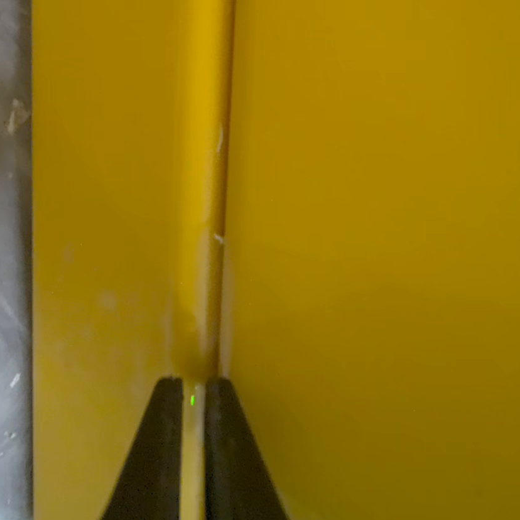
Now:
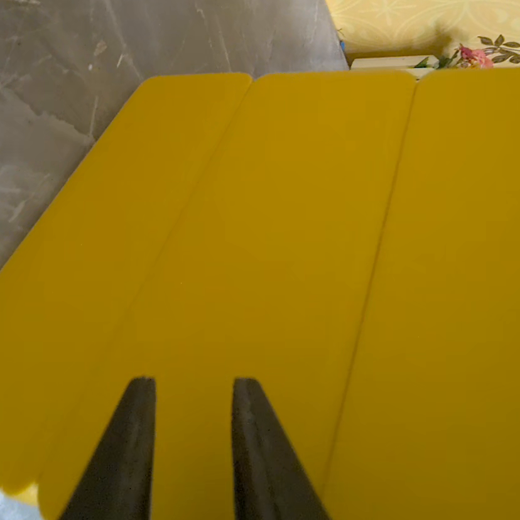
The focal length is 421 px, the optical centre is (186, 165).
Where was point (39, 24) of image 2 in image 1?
out of view
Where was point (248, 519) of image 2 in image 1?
on the gripper
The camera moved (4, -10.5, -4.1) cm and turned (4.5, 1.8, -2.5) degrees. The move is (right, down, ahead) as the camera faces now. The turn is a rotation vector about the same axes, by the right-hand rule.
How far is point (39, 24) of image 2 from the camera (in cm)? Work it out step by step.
In image 1: out of view, so can't triangulate
Depth ≈ 19.4 cm
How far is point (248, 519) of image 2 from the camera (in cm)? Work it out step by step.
In image 1: it moves with the camera, so can't triangulate
Depth ≈ 7.1 cm
